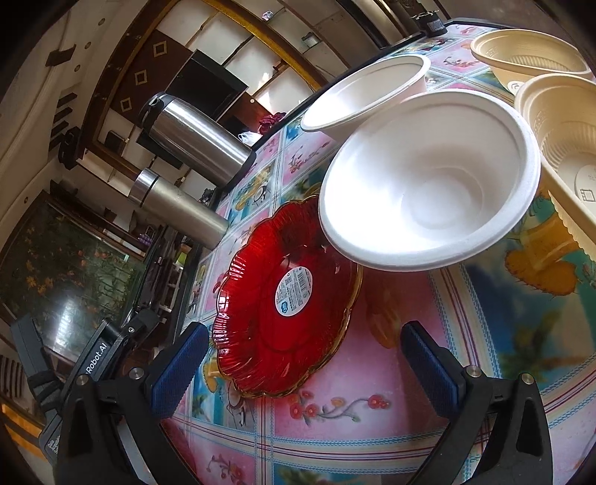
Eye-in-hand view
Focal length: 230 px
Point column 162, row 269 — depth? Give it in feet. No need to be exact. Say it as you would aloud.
five feet
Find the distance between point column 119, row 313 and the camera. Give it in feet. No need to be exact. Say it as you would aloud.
seven feet
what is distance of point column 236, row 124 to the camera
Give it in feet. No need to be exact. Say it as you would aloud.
seven feet
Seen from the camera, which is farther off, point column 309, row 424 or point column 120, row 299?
point column 120, row 299
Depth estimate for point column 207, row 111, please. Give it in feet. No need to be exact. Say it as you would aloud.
six feet
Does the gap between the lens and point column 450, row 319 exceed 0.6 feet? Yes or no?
no
